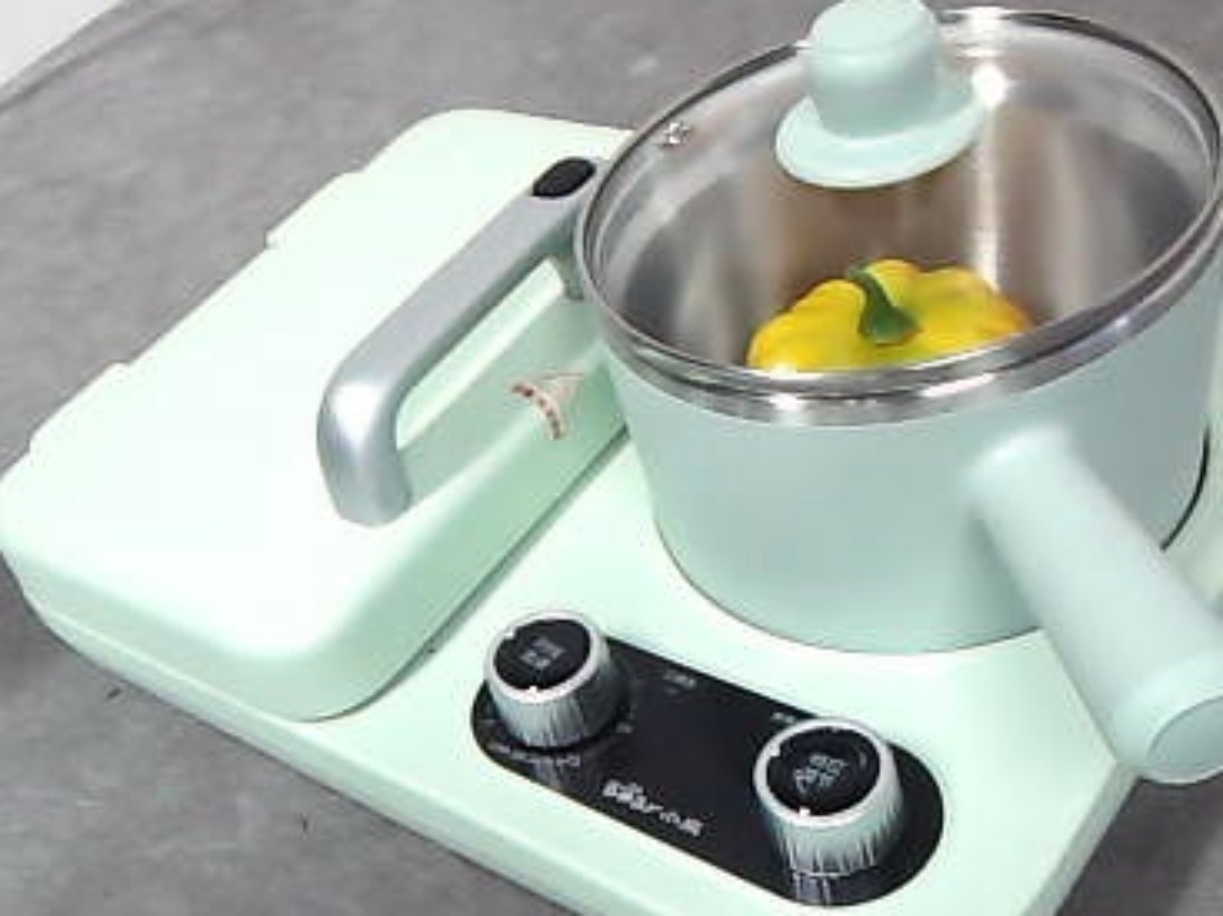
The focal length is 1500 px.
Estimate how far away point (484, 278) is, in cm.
42.8
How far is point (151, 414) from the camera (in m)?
0.49
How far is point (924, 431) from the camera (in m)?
0.33
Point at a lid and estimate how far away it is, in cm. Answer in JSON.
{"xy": [1081, 198], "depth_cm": 39.0}
